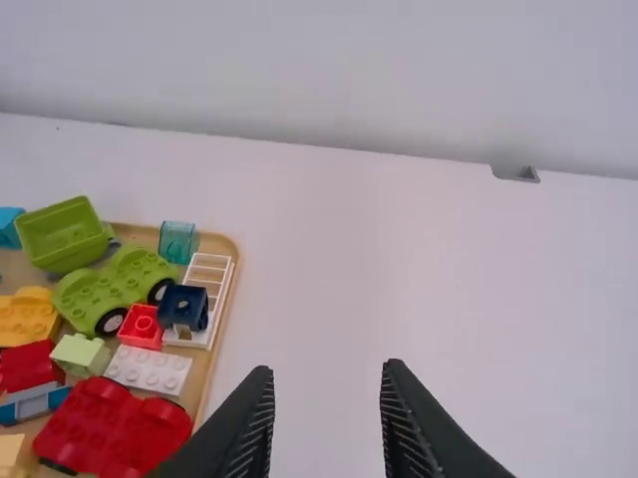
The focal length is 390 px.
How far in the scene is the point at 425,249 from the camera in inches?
17.31

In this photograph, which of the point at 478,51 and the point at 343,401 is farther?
the point at 478,51

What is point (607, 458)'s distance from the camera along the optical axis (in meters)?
0.31

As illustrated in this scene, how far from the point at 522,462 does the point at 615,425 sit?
0.314 ft

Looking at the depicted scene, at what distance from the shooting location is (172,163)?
502 millimetres

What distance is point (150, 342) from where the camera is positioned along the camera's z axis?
0.32m

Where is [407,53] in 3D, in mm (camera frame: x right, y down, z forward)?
(97, -233, 474)

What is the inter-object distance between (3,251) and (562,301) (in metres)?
0.58

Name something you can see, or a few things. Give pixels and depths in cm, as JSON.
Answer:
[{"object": "small red block", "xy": [141, 325], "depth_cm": 32.2}, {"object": "dark blue block", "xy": [184, 308], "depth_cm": 30.7}, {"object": "pale green block", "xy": [83, 353], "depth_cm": 29.5}, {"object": "white studded block", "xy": [151, 369], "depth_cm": 31.1}]

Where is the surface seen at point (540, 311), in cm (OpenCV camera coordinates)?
(21.9, 7.0, 39.7)

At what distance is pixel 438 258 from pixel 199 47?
389 mm

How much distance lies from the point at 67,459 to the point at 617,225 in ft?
2.01

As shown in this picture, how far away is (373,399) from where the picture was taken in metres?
0.33

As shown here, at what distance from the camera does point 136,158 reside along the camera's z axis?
502 millimetres

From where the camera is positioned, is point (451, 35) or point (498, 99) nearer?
point (451, 35)

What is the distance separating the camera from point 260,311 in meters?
0.37

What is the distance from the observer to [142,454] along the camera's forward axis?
260 mm

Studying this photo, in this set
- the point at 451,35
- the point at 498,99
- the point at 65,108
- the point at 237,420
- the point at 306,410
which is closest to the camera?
the point at 237,420
